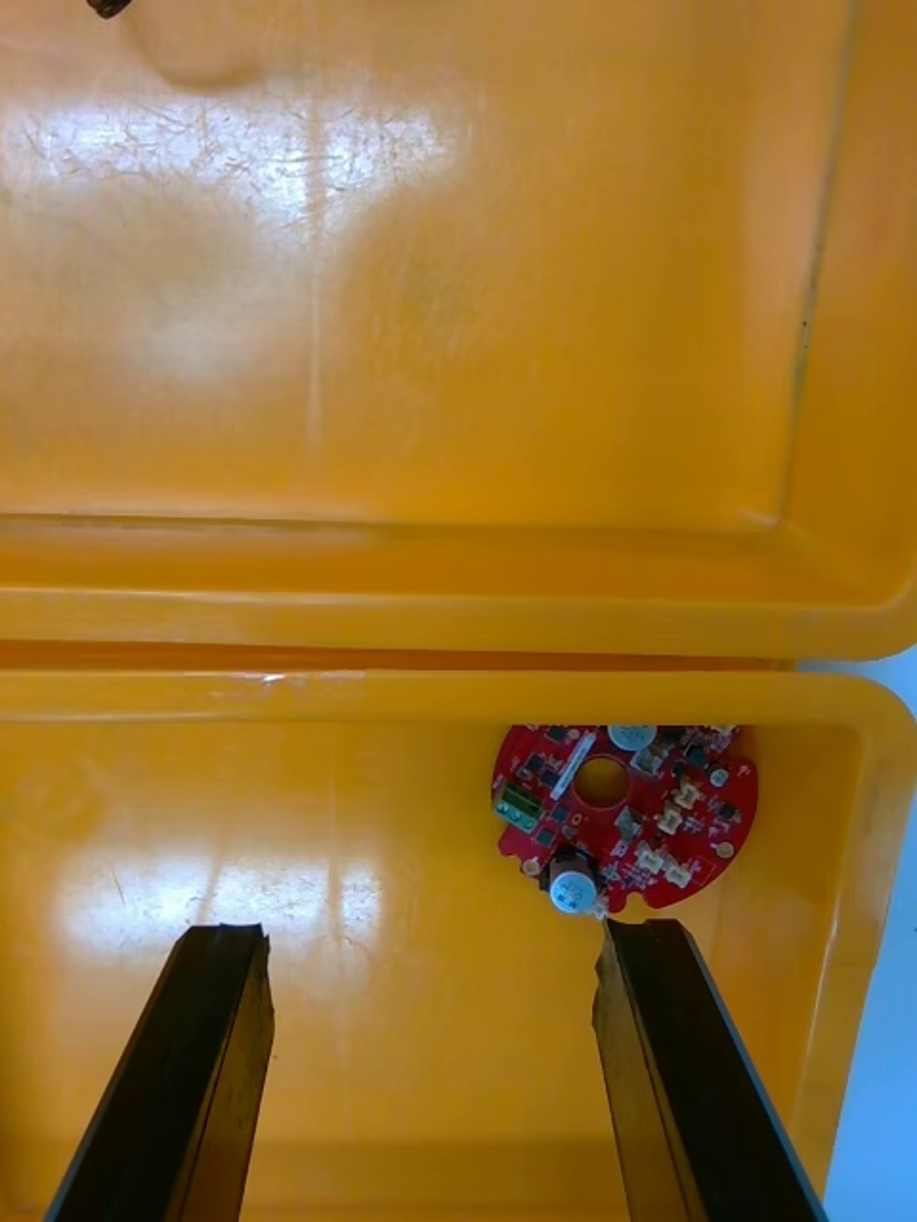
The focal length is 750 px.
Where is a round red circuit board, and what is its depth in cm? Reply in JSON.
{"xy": [660, 816], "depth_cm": 26.0}
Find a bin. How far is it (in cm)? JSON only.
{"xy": [425, 1020], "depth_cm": 30.3}
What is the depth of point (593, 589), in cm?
19.6
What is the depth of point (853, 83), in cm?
21.0
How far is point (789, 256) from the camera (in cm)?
22.4
